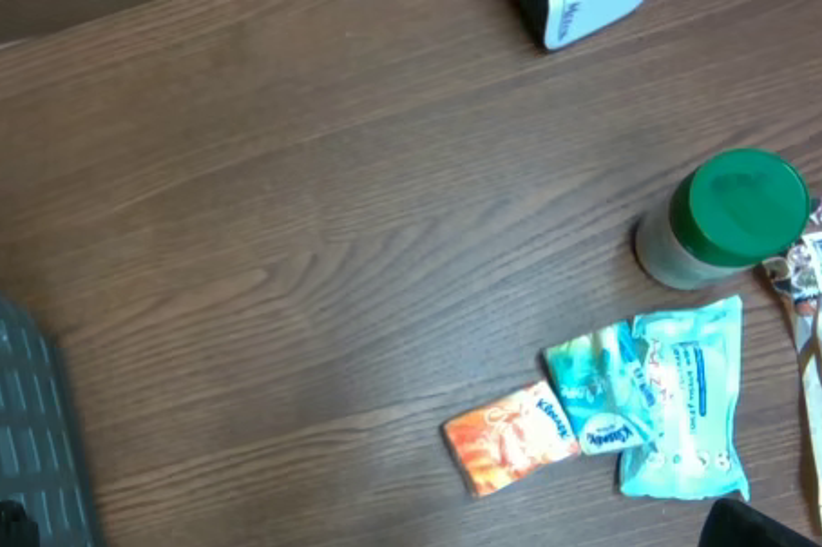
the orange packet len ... 7.2 centimeters
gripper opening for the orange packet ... 4.8 centimeters
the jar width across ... 6.3 centimeters
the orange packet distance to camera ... 37.4 centimeters
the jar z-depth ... 33.1 centimeters
